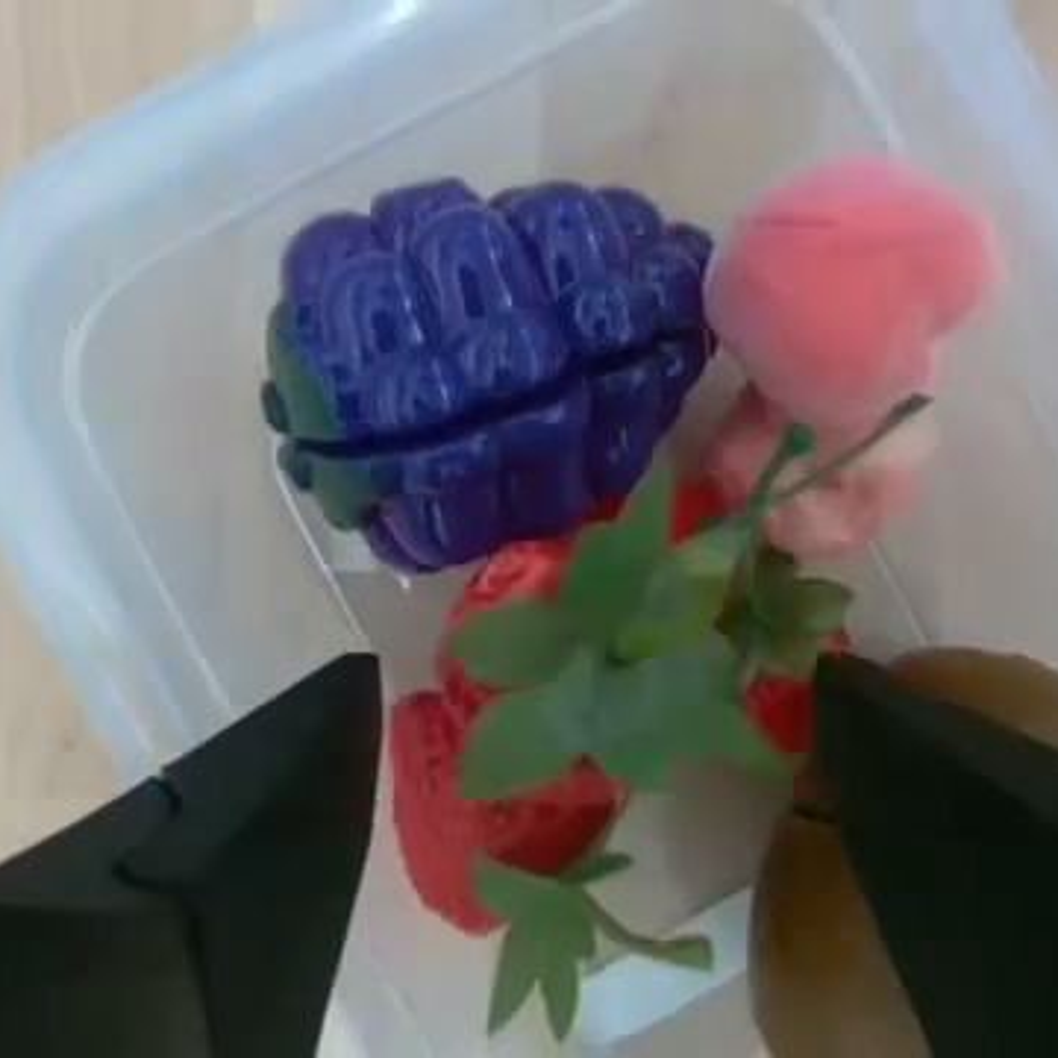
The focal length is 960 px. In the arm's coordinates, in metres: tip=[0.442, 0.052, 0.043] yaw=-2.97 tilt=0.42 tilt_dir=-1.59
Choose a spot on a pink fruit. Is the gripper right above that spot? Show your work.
Pink fruit: pixel (850, 280)
Going straight down, the gripper lands at: (600, 699)
Gap right in the image: about 0.028 m
Gap up in the image: about 0.048 m
Image right, in the arm's axes = (cos(yaw), sin(yaw)) = (cos(-2.97), sin(-2.97)) = (-0.985, -0.171)
Image up, in the arm's axes = (-sin(yaw), cos(yaw)) = (0.171, -0.985)
Move = gap right * image right + gap up * image up = 0.028 * (-0.985, -0.171) + 0.048 * (0.171, -0.985) = (-0.019, -0.052) m
New position = tip + move = (0.442, 0.052) + (-0.019, -0.052) = (0.423, 0.000) m
Distance to move = sqrt((-0.019)^2 + (-0.052)^2) = 0.055 m
Lined up (within 0.02 m)? 0.055 >= 0.02, so no
